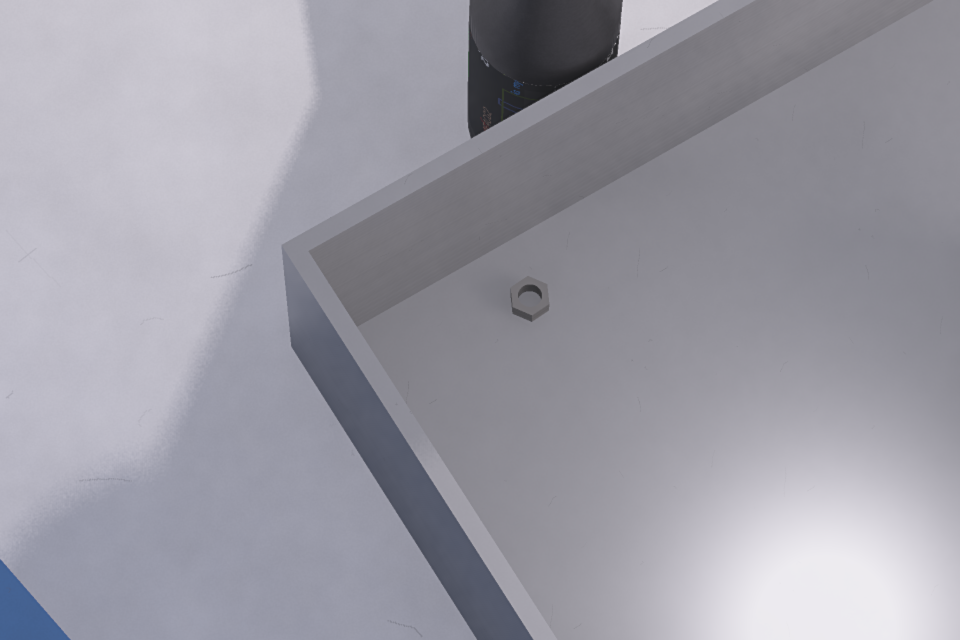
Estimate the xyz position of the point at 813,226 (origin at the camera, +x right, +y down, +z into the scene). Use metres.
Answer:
(0.147, -0.041, 1.804)

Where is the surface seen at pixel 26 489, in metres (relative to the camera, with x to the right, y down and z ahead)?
(-0.195, 0.073, 1.761)

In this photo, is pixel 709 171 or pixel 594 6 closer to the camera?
pixel 594 6

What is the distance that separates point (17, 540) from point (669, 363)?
0.956ft

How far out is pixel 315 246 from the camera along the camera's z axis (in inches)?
65.85

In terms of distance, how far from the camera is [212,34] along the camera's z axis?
6.027ft

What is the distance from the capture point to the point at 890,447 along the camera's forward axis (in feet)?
5.801

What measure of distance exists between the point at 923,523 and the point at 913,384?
6.3 centimetres

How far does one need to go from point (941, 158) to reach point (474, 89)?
21.5 cm

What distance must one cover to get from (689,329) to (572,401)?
0.201 ft

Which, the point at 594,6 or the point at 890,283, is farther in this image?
the point at 890,283

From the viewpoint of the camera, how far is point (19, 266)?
5.895 ft

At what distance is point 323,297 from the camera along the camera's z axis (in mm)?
1665

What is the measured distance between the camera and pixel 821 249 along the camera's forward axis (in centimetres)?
180.0

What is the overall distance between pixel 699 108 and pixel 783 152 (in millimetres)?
50

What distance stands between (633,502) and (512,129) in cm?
17.8

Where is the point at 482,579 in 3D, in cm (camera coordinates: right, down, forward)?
(0.1, 10.4, 165.0)

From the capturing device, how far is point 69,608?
174.2cm

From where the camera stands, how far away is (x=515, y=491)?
5.773ft

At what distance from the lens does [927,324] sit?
178.8cm
